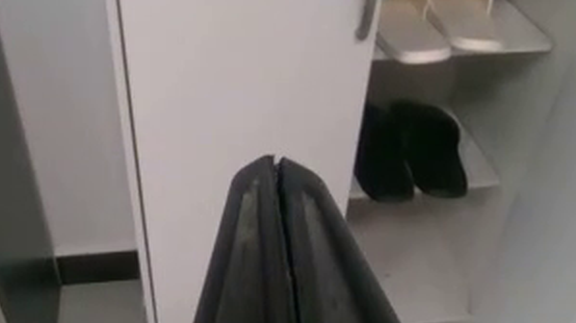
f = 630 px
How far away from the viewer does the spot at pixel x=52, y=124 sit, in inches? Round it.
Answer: 35in
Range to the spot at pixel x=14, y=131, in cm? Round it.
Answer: 82cm
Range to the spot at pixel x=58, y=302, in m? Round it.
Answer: 1.04m
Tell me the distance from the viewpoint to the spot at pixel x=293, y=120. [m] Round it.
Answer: 0.65m
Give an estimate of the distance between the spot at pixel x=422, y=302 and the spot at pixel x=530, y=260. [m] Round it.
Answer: 0.20m
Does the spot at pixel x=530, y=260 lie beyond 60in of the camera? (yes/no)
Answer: no
